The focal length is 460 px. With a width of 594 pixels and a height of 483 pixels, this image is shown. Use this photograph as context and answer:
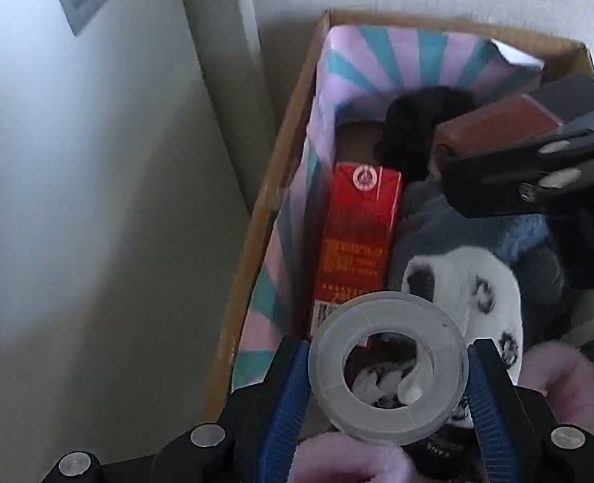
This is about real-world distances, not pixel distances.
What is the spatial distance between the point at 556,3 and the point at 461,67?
0.081m

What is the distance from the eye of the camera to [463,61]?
10.78 inches

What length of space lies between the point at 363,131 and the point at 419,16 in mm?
89

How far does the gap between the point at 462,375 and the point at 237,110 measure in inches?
10.15

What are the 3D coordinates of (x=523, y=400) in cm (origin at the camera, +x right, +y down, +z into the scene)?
(4.7, 3.4, 8.4)

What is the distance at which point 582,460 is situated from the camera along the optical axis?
0.063m

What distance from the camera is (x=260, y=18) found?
291 mm

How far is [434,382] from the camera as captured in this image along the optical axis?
0.116m

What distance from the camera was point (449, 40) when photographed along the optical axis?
10.40 inches

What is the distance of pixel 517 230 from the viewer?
0.184 meters

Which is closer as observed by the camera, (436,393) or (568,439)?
(568,439)

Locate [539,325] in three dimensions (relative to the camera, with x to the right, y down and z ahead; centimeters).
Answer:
(11.1, 3.9, 18.8)

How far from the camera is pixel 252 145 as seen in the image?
348mm

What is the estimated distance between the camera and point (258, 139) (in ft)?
1.129

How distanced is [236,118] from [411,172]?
132 mm

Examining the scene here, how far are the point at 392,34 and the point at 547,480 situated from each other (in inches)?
10.72

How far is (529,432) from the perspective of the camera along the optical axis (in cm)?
7.4

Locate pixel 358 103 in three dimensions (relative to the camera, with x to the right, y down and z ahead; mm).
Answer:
(40, -96, 307)

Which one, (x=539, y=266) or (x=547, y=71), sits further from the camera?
(x=547, y=71)

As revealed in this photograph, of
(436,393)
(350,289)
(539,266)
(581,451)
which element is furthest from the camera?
(350,289)

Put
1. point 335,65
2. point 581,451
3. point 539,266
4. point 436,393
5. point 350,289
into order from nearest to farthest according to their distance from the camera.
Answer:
1. point 581,451
2. point 436,393
3. point 539,266
4. point 350,289
5. point 335,65

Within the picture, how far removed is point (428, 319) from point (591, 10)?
0.255 meters

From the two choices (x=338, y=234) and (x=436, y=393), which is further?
(x=338, y=234)
